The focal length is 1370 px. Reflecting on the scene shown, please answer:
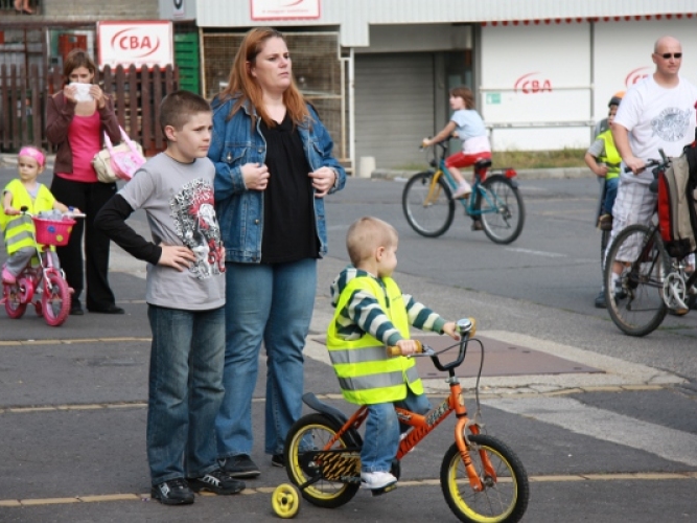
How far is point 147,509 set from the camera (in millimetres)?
5573

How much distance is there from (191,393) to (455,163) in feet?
35.4

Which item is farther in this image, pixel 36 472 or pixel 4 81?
pixel 4 81

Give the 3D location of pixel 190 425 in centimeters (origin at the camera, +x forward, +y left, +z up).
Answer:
(578, 67, -69)

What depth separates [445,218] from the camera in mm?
16065

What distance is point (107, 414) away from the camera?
726cm

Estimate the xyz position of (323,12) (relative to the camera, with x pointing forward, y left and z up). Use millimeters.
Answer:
(28056, 514, 5108)

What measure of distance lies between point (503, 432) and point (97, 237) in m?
4.53

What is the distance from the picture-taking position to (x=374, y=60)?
32.2 m

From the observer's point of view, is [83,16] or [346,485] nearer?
[346,485]

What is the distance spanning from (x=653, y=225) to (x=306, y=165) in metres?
4.40

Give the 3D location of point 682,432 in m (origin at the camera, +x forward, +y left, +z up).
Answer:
(7.00, -1.72, -0.88)

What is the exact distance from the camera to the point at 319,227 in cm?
609

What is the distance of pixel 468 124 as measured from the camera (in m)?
16.6

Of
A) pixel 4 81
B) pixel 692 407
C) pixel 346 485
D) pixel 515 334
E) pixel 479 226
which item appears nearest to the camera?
pixel 346 485

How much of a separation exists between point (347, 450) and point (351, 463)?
0.06 m

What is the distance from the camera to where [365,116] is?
32.6m

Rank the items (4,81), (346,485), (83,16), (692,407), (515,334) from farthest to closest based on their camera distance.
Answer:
(83,16), (4,81), (515,334), (692,407), (346,485)

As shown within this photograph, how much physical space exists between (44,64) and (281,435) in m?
23.1

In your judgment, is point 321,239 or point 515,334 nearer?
point 321,239

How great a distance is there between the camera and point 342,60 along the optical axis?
27863mm

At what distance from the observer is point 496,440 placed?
5.12 meters

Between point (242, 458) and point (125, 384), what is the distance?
7.03 feet
